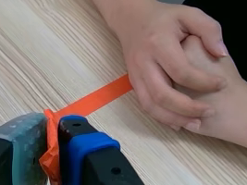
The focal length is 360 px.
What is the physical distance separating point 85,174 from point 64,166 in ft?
0.056

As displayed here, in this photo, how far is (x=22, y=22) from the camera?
42.5cm

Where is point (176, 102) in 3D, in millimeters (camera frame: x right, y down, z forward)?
(48, 9, 333)

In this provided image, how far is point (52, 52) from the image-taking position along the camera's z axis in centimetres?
40.6

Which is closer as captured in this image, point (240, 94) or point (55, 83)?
point (240, 94)

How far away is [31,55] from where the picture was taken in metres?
0.396

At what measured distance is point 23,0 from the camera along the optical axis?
0.450m

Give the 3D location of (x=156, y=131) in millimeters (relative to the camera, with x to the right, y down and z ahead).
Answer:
(32, 40, 370)

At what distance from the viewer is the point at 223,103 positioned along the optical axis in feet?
1.135

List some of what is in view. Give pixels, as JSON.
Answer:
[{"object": "small orange tag", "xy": [51, 152]}]

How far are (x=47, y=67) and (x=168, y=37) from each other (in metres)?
0.132

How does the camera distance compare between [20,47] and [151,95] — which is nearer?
[151,95]

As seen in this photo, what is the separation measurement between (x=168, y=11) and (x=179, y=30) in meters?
0.025

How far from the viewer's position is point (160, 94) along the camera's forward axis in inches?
13.26

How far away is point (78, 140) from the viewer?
104 millimetres

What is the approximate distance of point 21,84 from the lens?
0.368 meters

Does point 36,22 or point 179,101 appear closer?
point 179,101

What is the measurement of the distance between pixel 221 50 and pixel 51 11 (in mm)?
214
